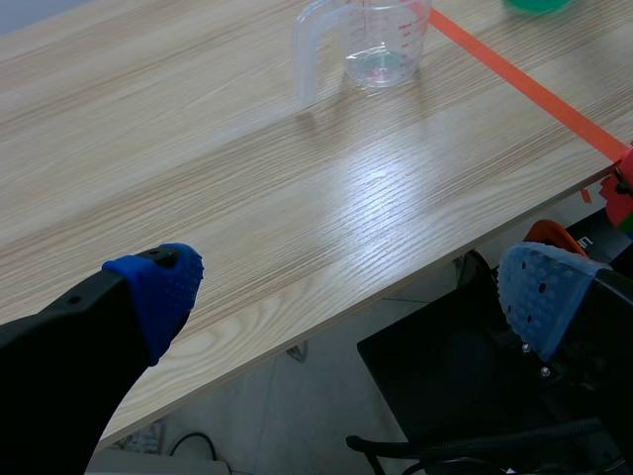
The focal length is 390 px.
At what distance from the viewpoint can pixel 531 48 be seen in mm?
379

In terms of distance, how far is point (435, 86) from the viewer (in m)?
0.37

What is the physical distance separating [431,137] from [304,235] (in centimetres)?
14.4

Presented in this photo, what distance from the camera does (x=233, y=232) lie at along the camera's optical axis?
31.5 cm

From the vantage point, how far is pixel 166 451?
93.6cm

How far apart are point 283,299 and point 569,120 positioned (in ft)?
0.93

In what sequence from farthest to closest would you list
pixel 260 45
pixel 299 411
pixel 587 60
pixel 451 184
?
pixel 299 411
pixel 260 45
pixel 587 60
pixel 451 184

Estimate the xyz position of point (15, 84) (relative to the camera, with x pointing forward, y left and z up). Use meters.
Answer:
(0.471, 0.372, 0.197)

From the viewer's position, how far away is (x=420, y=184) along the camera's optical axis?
31.4 cm

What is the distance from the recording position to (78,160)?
38.6 cm

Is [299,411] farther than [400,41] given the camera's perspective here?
Yes

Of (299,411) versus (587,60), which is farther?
(299,411)

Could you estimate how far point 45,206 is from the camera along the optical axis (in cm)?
35.9

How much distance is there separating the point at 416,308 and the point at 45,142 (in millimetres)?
865

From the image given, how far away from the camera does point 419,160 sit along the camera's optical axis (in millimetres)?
327

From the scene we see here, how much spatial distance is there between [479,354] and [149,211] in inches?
15.34

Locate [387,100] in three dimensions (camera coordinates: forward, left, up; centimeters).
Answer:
(36.9, -6.4, 13.8)

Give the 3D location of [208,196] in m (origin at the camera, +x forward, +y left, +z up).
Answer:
(0.338, 0.097, 0.043)

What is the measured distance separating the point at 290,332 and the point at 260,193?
126 mm

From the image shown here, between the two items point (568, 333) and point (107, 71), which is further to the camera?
point (107, 71)

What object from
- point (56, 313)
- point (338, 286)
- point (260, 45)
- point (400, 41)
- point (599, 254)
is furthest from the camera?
point (599, 254)

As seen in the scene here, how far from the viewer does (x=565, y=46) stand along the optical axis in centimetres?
37.6

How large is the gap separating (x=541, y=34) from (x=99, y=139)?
463 millimetres
